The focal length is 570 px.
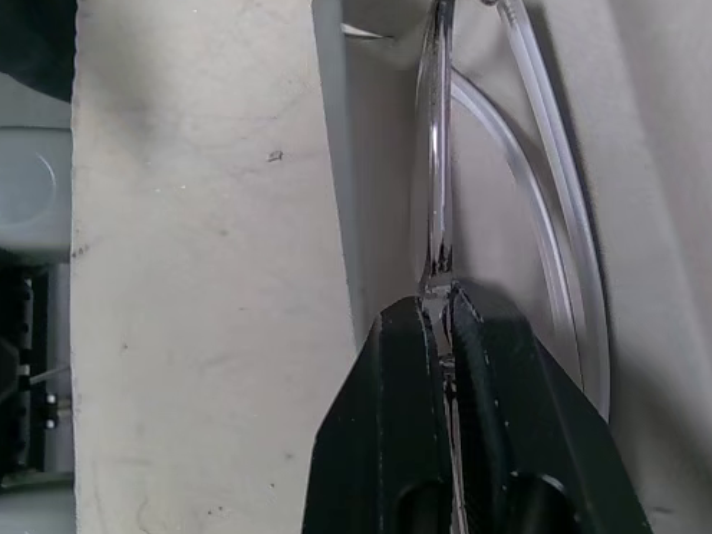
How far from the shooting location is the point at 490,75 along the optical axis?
4.44 inches

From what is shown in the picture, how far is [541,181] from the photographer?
10.5 centimetres

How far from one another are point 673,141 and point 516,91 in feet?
0.10

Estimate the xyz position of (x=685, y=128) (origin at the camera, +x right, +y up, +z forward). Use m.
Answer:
(0.059, 0.025, 0.100)

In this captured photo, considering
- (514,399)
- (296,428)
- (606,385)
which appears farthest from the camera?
(296,428)

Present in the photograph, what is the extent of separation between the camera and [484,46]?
11.3 cm

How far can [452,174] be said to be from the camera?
0.11m

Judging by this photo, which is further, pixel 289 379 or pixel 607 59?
pixel 289 379

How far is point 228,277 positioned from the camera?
14.5cm

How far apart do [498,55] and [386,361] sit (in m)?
0.07

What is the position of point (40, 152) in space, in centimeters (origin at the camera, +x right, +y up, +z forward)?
(-20.8, 7.5, 38.5)

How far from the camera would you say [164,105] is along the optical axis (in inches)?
6.36

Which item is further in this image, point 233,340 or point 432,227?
point 233,340

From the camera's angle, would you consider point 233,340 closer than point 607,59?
No

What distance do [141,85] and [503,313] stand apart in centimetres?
13.3

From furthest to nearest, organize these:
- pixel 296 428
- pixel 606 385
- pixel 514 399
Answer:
pixel 296 428 → pixel 606 385 → pixel 514 399

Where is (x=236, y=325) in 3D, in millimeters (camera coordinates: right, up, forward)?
(-30, -14, 143)

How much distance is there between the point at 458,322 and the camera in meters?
0.08

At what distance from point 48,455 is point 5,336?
0.275ft

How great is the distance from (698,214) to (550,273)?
2.8 centimetres

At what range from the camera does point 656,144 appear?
3.98 inches

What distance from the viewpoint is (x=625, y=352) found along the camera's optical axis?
98mm

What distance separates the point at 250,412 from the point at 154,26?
113 mm
